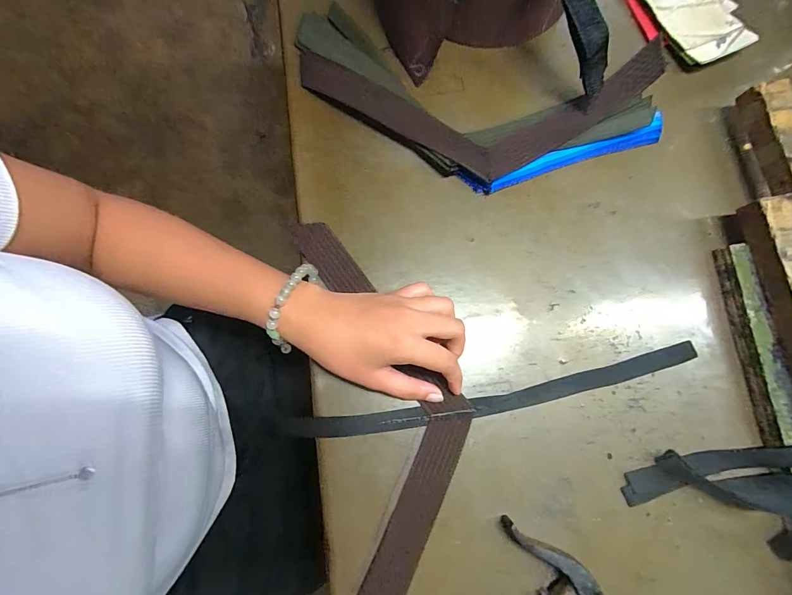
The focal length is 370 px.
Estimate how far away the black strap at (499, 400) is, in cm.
30.9
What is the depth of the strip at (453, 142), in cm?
34.7
